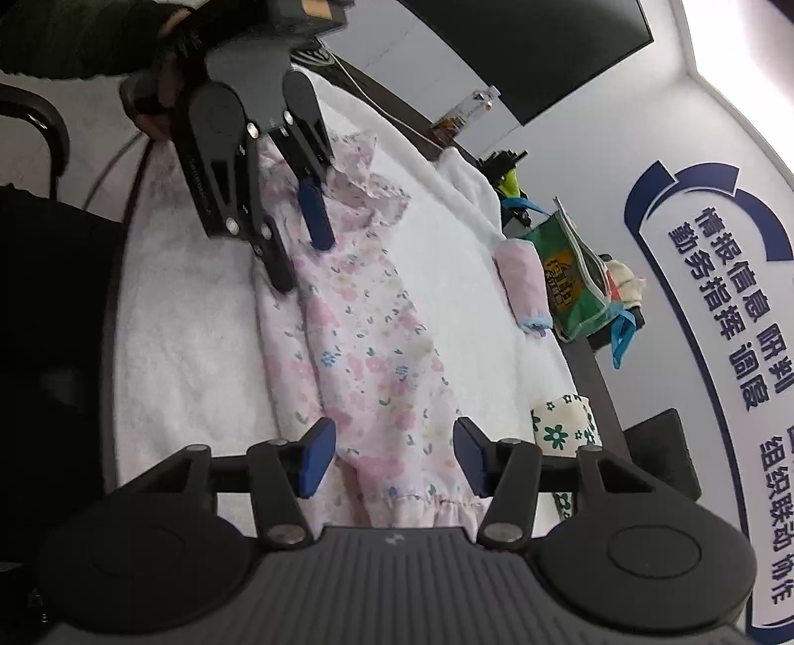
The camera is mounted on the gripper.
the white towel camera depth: 7.3 inches
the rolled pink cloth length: 7.2 inches
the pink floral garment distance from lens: 10.5 inches
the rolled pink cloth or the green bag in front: the rolled pink cloth
